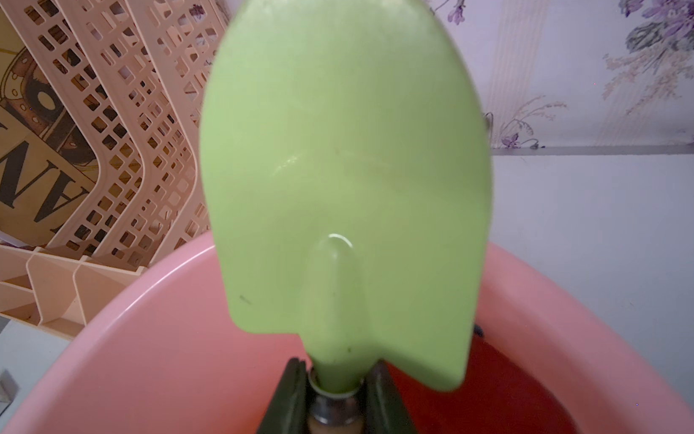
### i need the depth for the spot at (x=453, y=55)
5.4cm from the camera.

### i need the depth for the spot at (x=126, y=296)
11.6cm from the camera.

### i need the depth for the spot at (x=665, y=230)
26.9cm from the camera.

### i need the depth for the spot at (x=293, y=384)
8.1cm from the camera.

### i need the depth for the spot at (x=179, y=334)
13.2cm from the camera.

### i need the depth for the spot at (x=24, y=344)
34.1cm from the camera.

